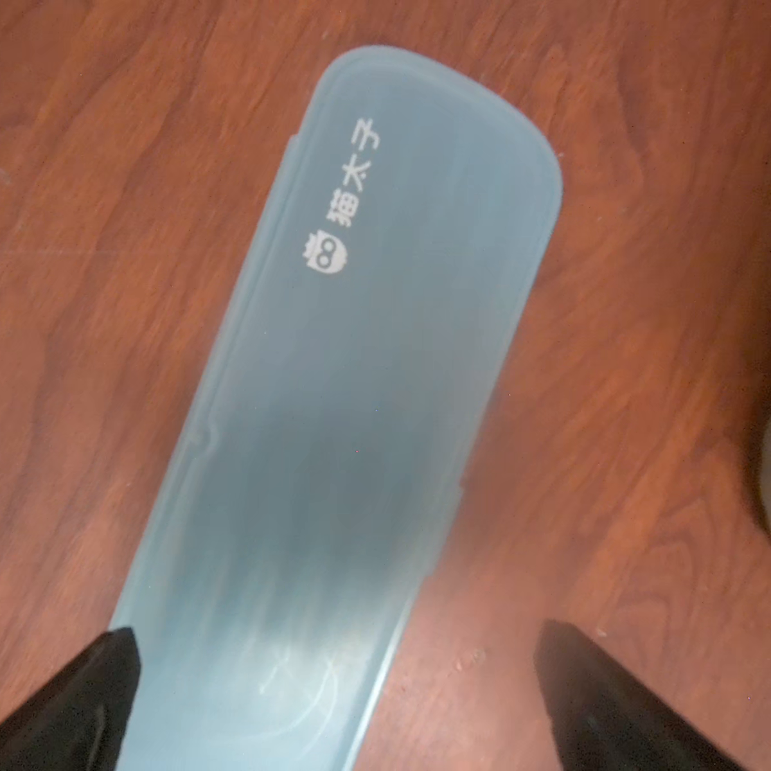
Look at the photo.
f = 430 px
(1) How much should the hand move up or down, in its own frame, to line up with the light-blue case seen at (306, 507)?
Solution: Up 0.6 centimetres.
(2) Where does the light-blue case seen at (306, 507) sit, left or right, with respect to the gripper?
Solution: Left.
